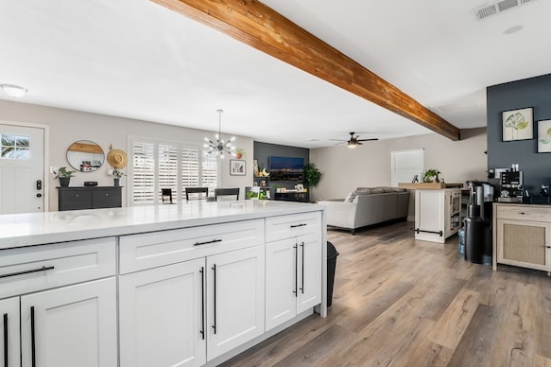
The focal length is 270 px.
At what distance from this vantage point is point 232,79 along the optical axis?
3.48 m

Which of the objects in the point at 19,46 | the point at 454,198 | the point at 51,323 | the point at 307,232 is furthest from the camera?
the point at 454,198

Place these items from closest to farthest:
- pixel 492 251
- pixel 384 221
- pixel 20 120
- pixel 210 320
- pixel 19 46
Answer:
pixel 210 320, pixel 19 46, pixel 492 251, pixel 20 120, pixel 384 221

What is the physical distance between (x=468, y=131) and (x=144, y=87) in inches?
302

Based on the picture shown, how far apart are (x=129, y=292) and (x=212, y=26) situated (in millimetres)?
1846

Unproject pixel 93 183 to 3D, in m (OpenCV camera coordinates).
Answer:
(-3.49, 0.01, 5.06)

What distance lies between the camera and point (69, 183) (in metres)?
4.83

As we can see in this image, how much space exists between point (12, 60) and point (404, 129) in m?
7.23

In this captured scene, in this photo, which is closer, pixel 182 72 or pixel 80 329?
pixel 80 329

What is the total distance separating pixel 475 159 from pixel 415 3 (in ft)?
20.7

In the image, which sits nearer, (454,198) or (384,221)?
(454,198)

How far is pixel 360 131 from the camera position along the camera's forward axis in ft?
23.1

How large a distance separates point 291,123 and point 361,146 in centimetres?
388

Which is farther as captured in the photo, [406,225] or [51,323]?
[406,225]

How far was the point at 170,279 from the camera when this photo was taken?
4.45ft

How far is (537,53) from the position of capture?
9.71ft

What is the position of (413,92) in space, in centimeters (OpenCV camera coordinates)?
(217, -143, 420)

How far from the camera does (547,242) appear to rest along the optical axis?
305 centimetres

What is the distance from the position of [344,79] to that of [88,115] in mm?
4840

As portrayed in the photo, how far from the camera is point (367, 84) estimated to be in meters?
3.36

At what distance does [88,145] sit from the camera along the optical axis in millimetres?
5098

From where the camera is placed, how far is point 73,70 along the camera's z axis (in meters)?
3.17

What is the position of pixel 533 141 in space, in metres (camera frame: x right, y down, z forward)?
(3.46, -0.56, 3.58)
